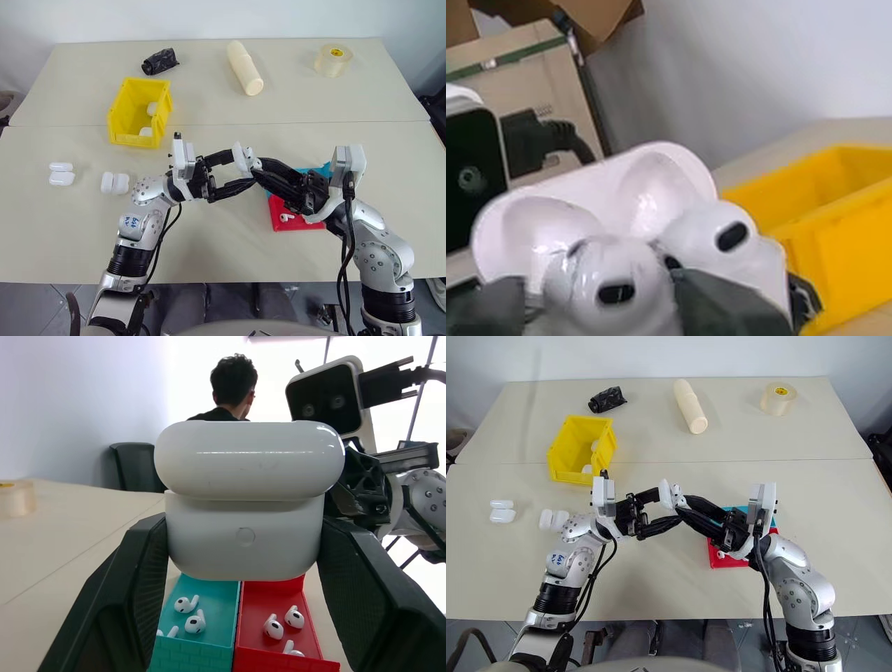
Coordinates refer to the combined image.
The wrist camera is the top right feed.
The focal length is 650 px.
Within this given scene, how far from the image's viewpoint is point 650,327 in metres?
0.11

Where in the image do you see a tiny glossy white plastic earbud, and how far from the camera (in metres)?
(601, 282), 0.101 metres

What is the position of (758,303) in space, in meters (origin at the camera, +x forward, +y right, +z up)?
(0.082, 0.011, -0.017)

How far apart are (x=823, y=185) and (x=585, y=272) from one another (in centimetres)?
43.9

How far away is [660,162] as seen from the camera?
14.1 cm

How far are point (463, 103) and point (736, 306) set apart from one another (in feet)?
0.41

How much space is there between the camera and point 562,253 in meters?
0.11

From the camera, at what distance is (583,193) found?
0.447 ft

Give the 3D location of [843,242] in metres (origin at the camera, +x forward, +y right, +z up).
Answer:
(0.400, 0.101, -0.045)

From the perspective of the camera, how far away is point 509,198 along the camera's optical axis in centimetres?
12.5

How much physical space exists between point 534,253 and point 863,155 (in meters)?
0.43

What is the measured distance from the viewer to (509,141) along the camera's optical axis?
19.3cm

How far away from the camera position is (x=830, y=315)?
1.340 ft

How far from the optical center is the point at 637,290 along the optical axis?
0.340 ft
